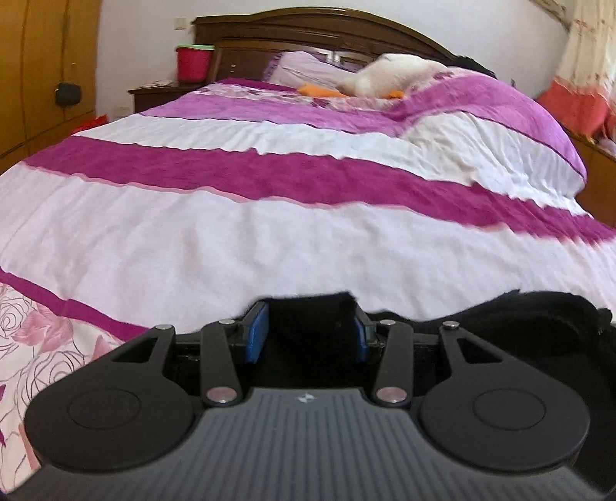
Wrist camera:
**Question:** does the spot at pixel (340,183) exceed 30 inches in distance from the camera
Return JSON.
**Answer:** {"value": false}

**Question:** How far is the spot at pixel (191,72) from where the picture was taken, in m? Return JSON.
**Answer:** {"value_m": 1.451}

